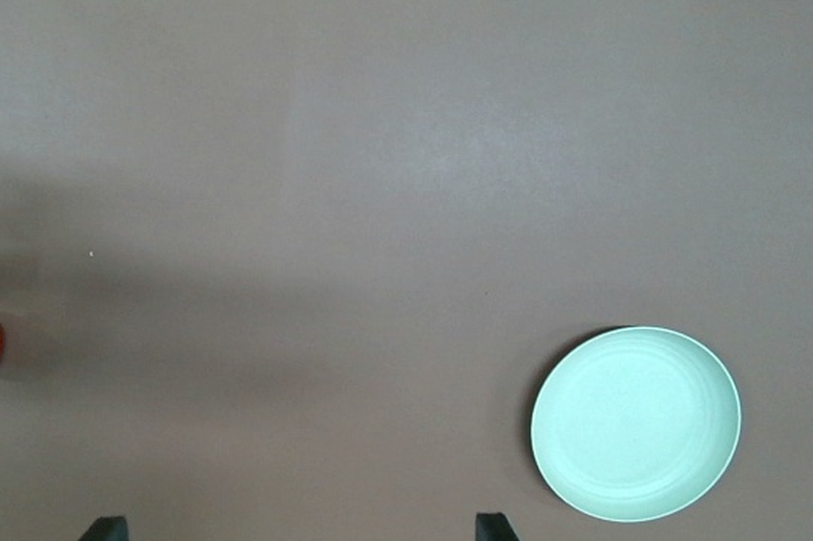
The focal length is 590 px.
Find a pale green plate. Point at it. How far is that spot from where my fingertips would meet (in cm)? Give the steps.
Where the fingertips would meet: pixel (303, 525), depth ≈ 16.4 cm
Pale green plate: pixel (636, 411), depth ≈ 64.4 cm
Ahead = object depth - fingertip depth = 64.4 - 16.4 = 48.0 cm
Right of the fingertips ≈ 33.5 cm
Down from the fingertips ≈ 5.1 cm
Straight-line distance = sqrt(ahead^2 + right^2 + down^2) = sqrt(48.0^2 + 33.5^2 + 5.1^2) = 58.8 cm
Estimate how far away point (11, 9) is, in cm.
61.0
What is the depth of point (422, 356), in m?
0.65
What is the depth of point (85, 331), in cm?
66.7
